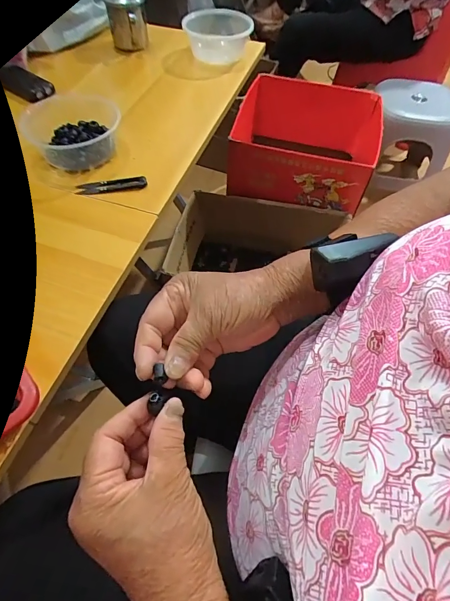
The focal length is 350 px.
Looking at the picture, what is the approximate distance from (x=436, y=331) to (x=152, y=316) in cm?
18.6

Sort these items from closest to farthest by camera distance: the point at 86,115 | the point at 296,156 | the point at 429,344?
the point at 429,344 < the point at 86,115 < the point at 296,156

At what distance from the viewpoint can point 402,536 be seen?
13.5cm

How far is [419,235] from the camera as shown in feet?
0.670

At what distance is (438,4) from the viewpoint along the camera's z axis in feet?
3.588

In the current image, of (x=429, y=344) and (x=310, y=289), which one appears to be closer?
(x=429, y=344)

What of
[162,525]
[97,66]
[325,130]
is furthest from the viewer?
[325,130]

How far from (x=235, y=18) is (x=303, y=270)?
0.708 metres

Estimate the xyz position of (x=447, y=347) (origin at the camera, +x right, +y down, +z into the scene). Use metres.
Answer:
(0.094, 0.020, 0.147)

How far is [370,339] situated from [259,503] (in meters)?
0.150

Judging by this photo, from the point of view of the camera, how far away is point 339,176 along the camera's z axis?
0.833m

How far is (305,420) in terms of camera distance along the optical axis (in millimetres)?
219

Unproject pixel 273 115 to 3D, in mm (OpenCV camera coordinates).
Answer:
(145, -555, 1041)

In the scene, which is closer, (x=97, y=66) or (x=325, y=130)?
(x=97, y=66)

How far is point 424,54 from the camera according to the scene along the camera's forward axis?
3.983 ft

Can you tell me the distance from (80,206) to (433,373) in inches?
18.71

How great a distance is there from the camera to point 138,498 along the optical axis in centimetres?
20.5

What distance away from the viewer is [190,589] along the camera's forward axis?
0.186 metres

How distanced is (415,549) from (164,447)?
146 mm

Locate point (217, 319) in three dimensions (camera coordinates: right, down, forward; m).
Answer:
(-0.006, 0.014, 0.253)

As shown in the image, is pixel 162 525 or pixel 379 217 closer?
pixel 162 525

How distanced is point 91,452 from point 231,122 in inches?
42.84

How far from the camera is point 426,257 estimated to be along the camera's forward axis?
18.3cm
